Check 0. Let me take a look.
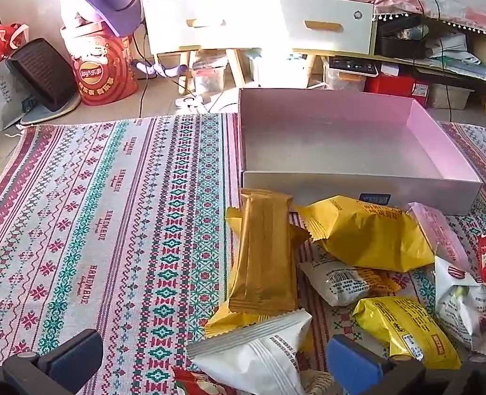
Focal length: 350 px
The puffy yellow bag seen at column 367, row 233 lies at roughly 241 mm from the camera.
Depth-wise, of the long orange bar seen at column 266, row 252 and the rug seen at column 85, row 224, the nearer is the long orange bar.
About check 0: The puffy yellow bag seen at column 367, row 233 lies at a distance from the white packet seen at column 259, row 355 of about 120 mm.
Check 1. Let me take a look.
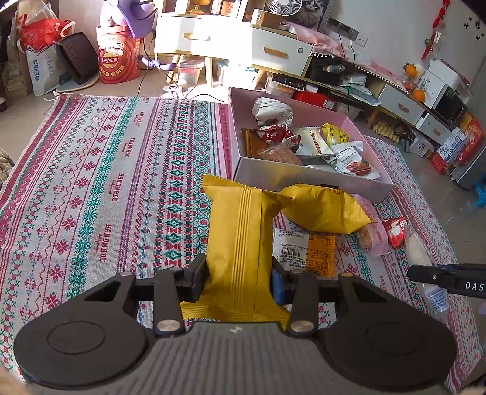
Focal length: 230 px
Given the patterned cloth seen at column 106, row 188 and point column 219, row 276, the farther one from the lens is the patterned cloth seen at column 106, row 188.
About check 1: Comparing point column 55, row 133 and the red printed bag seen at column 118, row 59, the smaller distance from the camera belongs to point column 55, row 133.
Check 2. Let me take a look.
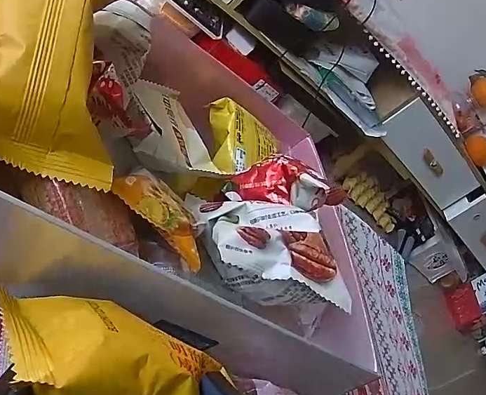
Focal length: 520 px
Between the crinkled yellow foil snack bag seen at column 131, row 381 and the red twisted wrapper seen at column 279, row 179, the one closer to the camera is the crinkled yellow foil snack bag.
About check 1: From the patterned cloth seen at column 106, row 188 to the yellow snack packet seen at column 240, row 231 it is 175 mm.
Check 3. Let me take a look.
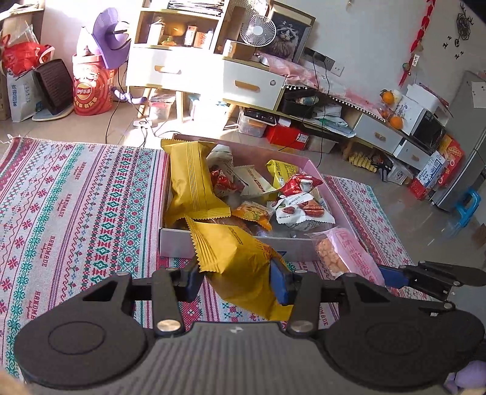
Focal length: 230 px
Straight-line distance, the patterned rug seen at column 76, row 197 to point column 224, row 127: 1051 mm.
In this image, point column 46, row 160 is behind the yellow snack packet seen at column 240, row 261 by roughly 141 mm.
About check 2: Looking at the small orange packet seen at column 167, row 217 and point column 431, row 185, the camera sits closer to the small orange packet seen at column 167, row 217.
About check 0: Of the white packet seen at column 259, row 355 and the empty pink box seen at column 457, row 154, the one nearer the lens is the white packet.
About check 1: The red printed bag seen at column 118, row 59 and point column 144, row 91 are 263 mm apart.
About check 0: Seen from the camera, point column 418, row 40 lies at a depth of 1058 mm.
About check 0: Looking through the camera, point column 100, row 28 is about 1105 mm away.
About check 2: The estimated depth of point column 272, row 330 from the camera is 206 mm.
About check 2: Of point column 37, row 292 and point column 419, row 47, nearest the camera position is point column 37, row 292.
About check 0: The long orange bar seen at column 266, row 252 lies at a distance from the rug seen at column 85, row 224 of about 190 mm.
